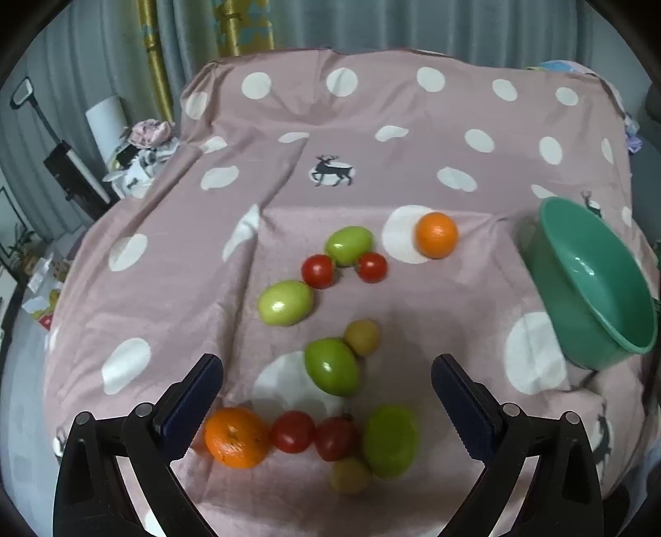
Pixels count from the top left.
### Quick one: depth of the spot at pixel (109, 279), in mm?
248 mm.

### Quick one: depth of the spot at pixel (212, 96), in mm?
419 mm.

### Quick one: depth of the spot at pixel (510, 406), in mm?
63 mm.

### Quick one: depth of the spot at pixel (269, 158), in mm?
400 mm.

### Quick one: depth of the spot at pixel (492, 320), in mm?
186 mm.

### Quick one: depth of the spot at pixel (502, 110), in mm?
385 mm.

